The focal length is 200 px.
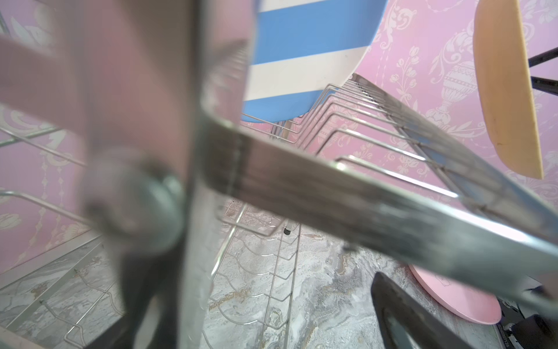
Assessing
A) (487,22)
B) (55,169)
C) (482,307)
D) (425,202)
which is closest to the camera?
(425,202)

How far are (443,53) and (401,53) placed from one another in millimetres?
101

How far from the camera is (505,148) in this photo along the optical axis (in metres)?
0.17

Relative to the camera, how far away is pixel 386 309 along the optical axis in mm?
84

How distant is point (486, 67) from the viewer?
17.3 centimetres

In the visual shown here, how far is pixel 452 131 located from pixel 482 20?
0.53 meters

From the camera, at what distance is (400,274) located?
0.46 metres

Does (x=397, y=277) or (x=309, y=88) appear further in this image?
(x=397, y=277)

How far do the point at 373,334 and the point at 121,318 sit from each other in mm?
408

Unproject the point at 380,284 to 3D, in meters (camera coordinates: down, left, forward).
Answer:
(0.048, -0.047, 0.089)

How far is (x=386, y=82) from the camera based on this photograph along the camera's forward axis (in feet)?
2.03

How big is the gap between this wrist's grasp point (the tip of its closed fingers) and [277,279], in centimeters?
30.3

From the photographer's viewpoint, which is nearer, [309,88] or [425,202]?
[425,202]

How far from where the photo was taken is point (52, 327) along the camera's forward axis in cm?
23.8

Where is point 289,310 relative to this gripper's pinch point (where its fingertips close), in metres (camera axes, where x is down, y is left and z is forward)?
(0.166, -0.022, 0.231)

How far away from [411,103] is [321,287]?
0.57m

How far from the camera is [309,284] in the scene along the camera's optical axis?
1.224ft

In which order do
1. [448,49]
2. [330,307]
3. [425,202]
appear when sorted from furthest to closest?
[448,49] → [330,307] → [425,202]

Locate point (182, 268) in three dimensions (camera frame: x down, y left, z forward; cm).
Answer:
(3.3, 3.4, 7.1)

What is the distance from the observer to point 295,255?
41.7cm

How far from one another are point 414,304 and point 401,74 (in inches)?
27.33

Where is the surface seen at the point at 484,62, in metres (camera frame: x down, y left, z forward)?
(-0.091, -0.187, 0.175)

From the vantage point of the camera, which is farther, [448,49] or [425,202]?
[448,49]

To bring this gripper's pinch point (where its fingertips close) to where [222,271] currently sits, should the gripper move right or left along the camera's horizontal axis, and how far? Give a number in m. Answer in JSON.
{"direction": "left", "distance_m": 0.096}

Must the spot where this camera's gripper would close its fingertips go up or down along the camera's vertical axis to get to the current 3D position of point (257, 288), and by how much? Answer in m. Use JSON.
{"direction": "down", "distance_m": 0.140}

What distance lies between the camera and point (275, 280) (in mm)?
361

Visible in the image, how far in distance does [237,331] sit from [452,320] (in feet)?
1.42
